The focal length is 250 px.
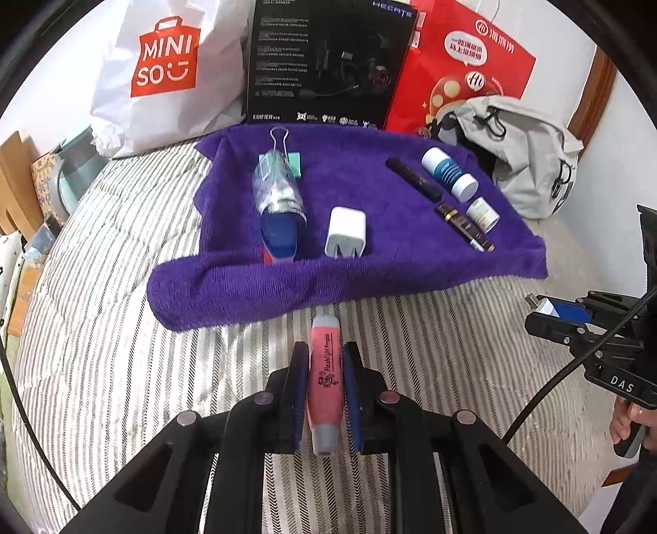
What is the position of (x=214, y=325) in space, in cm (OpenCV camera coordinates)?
(-6.9, 2.6, 14.8)

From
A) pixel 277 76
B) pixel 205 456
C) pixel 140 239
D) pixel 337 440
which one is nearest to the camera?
pixel 205 456

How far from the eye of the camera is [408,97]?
0.922 ft

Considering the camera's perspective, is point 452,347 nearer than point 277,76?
Yes

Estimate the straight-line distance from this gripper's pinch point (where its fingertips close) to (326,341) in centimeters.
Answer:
1.5

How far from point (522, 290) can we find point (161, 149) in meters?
0.498

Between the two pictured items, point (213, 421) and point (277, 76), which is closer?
point (213, 421)

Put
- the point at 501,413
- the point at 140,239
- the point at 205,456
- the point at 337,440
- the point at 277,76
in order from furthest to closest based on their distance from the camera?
the point at 277,76 → the point at 140,239 → the point at 501,413 → the point at 337,440 → the point at 205,456

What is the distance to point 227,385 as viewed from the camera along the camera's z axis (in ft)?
0.442

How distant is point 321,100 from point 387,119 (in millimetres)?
107

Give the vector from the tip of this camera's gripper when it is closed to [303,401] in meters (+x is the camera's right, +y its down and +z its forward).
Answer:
(-0.008, 0.008, -0.045)

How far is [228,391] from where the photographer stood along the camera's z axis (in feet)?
0.435

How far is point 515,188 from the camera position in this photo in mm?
287

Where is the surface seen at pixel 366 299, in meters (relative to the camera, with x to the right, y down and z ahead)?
(0.031, 0.011, 0.181)

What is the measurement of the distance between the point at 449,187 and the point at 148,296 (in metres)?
0.320

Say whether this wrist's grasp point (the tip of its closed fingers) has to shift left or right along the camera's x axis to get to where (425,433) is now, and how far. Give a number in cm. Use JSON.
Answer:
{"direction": "right", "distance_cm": 3.0}

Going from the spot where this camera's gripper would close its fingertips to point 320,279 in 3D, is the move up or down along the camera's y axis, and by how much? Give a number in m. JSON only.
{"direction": "up", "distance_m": 0.038}

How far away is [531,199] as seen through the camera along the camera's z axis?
0.895 ft

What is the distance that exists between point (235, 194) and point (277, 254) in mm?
93

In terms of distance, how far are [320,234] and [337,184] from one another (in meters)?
0.077

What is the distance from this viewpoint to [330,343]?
0.117m

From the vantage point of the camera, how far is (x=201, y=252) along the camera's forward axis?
0.137m

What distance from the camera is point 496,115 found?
0.735 feet

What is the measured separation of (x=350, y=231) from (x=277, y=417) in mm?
132

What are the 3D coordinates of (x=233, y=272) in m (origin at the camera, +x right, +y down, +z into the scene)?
(-0.050, -0.007, 0.132)

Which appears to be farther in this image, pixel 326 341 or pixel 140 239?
pixel 140 239

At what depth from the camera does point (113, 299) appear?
148 millimetres
